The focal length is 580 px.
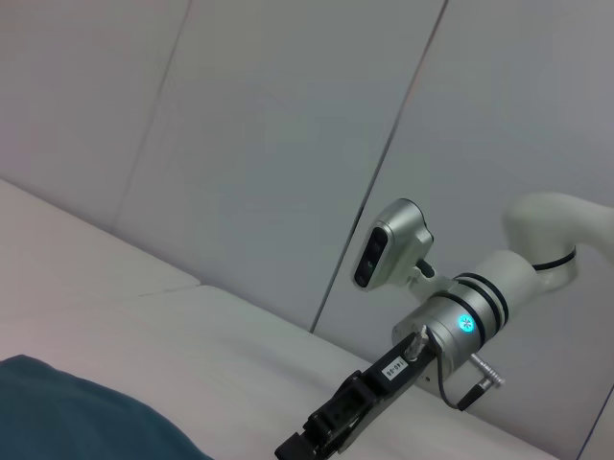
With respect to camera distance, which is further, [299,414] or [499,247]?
[499,247]

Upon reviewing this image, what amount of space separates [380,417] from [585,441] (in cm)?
29.8

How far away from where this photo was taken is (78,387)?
1.497 ft

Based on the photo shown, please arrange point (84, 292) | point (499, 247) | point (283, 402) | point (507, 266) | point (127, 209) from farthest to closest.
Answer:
point (127, 209) → point (499, 247) → point (84, 292) → point (283, 402) → point (507, 266)

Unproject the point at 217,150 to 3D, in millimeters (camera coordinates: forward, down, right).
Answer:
(918, -131, -131)

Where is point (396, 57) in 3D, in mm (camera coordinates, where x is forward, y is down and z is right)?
(819, -247, 134)

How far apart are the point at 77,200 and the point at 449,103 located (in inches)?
24.78

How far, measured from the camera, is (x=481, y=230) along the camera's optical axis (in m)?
0.792

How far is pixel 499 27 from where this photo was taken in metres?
0.772

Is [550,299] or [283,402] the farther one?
[550,299]

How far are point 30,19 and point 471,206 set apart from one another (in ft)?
2.652

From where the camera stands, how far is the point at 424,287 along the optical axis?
0.553 metres

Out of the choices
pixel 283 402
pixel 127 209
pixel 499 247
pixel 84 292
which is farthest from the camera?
pixel 127 209

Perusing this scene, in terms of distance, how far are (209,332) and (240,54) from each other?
0.438 metres

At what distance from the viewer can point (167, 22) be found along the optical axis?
3.081 ft

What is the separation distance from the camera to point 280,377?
65.7cm

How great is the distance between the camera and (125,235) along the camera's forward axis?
97.4 cm

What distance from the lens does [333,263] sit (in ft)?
2.832

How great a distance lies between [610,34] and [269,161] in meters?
0.481

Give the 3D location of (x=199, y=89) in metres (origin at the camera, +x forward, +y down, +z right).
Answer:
(0.925, -0.228, -0.160)

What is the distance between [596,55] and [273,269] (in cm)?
52.0

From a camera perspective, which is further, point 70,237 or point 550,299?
point 70,237

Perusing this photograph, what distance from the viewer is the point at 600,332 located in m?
0.746
